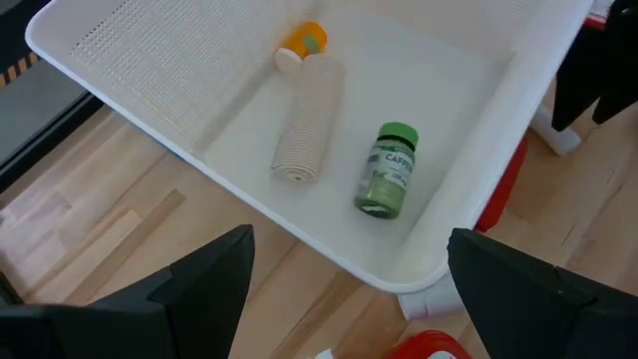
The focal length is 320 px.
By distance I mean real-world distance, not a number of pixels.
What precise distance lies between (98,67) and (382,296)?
32.9 cm

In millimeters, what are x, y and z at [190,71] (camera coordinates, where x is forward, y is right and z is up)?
(331, -135, 115)

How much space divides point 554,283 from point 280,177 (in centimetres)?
33.6

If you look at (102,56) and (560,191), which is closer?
(102,56)

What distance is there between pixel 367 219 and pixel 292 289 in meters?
0.111

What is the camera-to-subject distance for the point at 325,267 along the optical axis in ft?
1.151

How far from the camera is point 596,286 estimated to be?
65 mm

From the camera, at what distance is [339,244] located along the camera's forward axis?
35.4 centimetres

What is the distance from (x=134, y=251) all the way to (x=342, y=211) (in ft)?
0.814

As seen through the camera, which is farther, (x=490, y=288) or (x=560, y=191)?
(x=560, y=191)

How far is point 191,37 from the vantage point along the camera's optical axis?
315 millimetres

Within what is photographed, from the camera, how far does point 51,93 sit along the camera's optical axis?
17.67 inches

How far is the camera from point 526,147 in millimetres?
360

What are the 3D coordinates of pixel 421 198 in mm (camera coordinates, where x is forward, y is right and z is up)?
(365, 112, -19)

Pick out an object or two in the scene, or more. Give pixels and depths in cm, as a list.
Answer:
- beige roll (310, 119): 38.1 cm
- green bottle (387, 171): 33.5 cm

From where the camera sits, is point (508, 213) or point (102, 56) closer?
point (102, 56)

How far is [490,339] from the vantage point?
83 mm

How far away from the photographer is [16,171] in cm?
42.0
